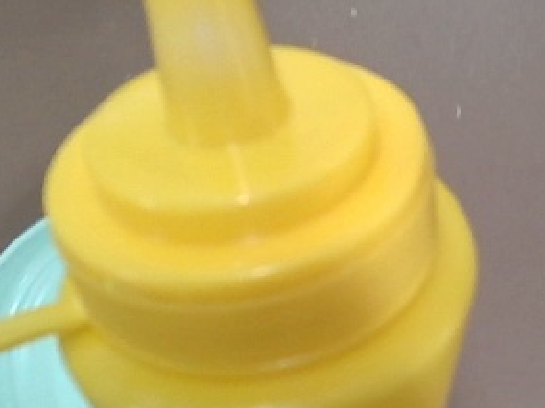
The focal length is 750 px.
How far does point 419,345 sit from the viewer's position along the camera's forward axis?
73 millimetres

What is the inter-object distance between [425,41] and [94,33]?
0.16 m

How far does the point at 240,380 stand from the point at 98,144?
2.7 cm

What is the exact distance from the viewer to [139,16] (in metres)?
0.39

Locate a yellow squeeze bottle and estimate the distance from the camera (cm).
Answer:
(261, 364), 7.0 cm

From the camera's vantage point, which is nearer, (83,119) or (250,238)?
(250,238)

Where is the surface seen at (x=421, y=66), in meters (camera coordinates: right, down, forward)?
(0.073, -0.067, 0.363)

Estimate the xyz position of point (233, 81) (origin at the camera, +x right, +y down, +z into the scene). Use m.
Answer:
(-0.003, -0.011, 0.070)

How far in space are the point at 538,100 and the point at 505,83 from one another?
0.02m

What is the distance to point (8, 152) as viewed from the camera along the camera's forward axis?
405 millimetres

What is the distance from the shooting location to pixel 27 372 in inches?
15.91

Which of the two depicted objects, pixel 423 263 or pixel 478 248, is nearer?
pixel 423 263

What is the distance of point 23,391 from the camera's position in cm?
40.4

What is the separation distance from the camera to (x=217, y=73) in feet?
0.23

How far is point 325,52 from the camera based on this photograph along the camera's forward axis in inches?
14.62

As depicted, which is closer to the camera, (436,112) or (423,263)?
(423,263)

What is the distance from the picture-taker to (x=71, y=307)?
0.08 metres
